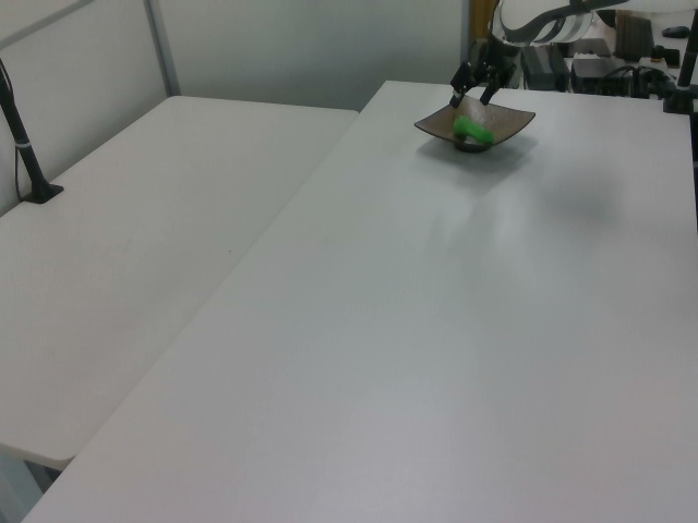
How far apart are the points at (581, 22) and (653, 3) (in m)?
0.180
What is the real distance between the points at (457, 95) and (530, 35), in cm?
26.4
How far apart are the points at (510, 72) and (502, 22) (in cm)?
25.5
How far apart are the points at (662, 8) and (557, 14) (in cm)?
15.8
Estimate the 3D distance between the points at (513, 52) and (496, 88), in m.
0.123
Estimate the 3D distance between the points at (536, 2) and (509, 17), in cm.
5.2
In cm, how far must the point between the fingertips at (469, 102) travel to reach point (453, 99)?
5.6
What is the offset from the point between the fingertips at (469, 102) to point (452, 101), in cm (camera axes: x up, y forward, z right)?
-0.6, -3.5, -4.4
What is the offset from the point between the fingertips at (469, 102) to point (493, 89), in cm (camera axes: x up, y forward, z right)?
2.7, -0.5, 5.1
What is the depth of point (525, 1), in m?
1.134
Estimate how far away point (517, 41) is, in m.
1.183
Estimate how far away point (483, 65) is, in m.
1.358
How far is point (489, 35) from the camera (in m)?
1.335
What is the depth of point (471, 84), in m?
1.382
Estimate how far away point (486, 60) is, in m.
1.346
